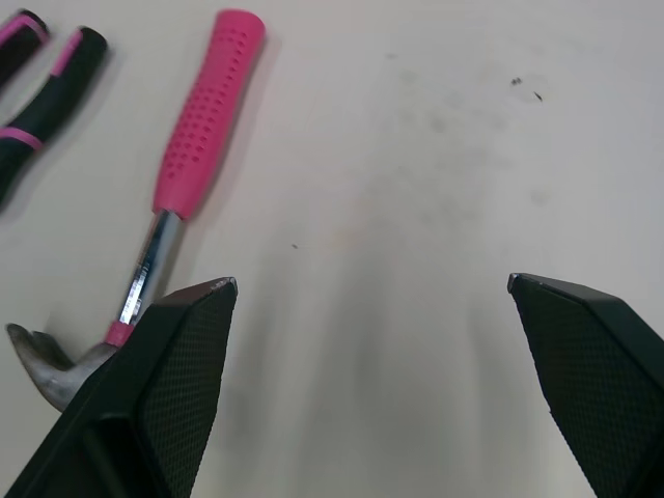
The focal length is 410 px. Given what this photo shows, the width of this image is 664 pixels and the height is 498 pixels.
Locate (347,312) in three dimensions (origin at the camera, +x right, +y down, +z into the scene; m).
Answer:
(0.004, 0.021, 0.143)

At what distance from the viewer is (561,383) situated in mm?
82

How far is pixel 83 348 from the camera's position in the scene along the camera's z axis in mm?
142

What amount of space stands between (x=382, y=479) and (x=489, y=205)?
0.332 ft

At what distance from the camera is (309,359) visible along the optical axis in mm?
138

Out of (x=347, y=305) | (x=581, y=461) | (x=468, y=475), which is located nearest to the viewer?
(x=581, y=461)

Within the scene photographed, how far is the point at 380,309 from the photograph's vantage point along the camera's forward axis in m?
0.14

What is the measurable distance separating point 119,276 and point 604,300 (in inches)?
5.98

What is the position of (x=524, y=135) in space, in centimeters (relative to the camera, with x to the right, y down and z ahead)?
(7.6, -4.6, 16.3)

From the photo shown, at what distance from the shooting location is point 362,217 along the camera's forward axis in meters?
0.15

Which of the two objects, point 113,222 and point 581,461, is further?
point 113,222

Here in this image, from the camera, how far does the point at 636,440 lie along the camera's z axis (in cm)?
6.1

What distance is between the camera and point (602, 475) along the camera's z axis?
0.226 ft

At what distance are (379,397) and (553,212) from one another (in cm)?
9.3

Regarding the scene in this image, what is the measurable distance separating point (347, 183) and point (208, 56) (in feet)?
0.27

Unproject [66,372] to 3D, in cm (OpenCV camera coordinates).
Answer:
(-8.5, 3.8, 12.8)

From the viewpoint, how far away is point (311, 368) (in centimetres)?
13.7

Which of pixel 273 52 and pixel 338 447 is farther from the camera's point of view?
pixel 273 52

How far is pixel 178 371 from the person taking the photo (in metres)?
0.07

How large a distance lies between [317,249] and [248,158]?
0.165 feet

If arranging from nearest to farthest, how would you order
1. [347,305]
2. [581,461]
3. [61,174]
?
[581,461] < [347,305] < [61,174]

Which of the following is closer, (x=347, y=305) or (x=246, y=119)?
(x=347, y=305)

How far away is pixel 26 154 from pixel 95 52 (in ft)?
0.19
